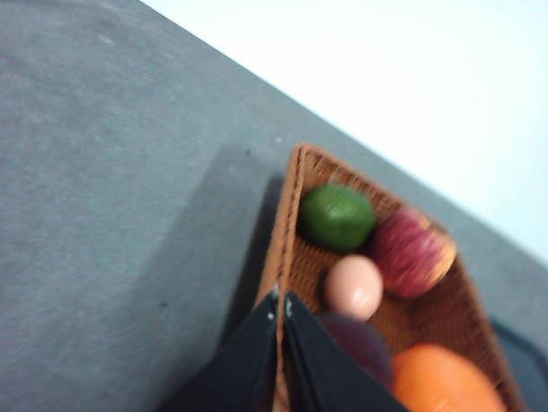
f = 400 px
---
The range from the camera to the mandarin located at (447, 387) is 224 mm.
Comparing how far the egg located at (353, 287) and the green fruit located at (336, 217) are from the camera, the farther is the green fruit.
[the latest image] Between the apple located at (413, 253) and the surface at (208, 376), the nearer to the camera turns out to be the surface at (208, 376).
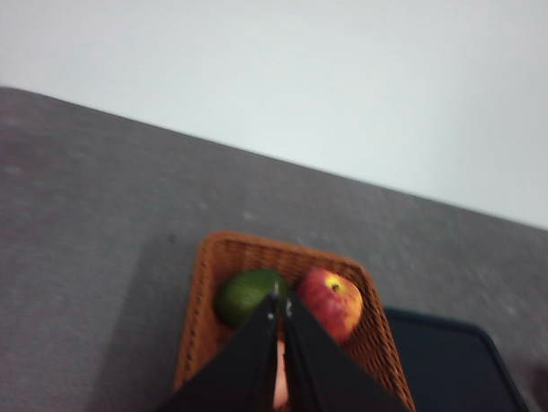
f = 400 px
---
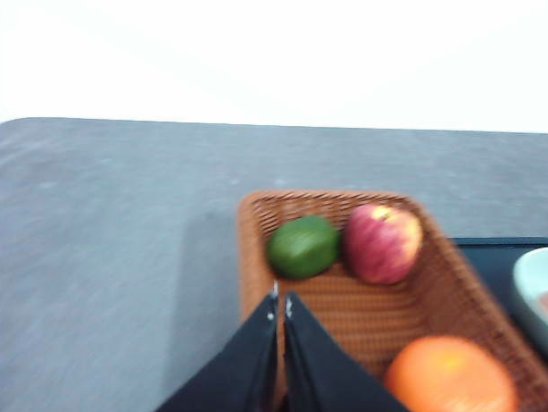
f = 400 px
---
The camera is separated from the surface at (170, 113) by 717 mm.
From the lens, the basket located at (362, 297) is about 384 mm away.
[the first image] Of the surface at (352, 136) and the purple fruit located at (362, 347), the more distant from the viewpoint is the surface at (352, 136).
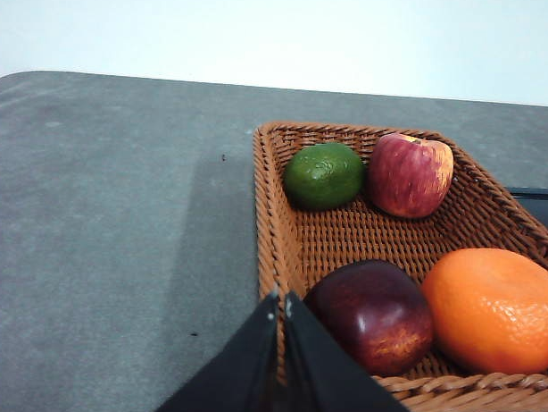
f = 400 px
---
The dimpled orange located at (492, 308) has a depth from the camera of 203 mm.
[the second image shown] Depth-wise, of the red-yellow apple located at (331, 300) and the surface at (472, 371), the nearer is the red-yellow apple located at (331, 300).
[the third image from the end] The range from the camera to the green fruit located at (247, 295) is 383 mm.
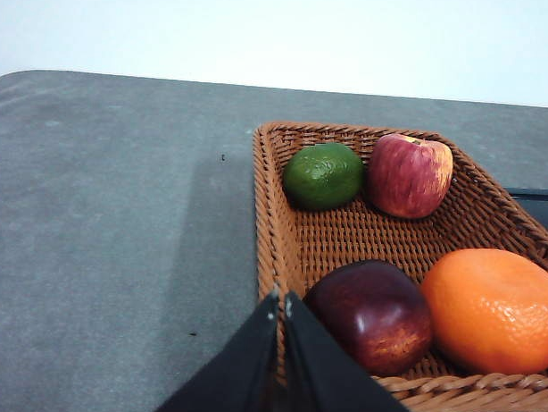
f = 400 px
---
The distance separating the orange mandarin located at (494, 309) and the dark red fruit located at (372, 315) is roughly 65 mm.
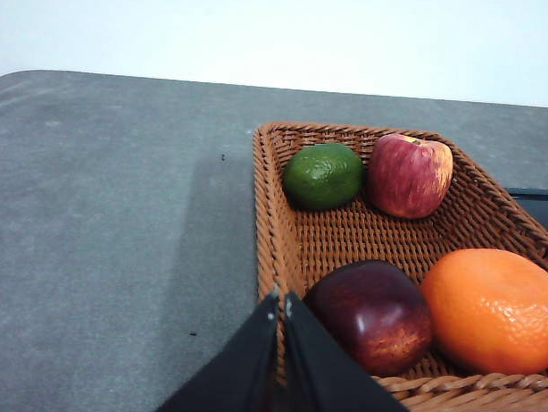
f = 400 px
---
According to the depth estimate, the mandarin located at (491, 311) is 203 mm from the camera.
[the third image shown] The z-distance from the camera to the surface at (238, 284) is 404 mm.
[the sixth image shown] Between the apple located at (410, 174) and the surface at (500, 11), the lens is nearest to the apple located at (410, 174).
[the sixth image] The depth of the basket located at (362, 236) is 341 mm.
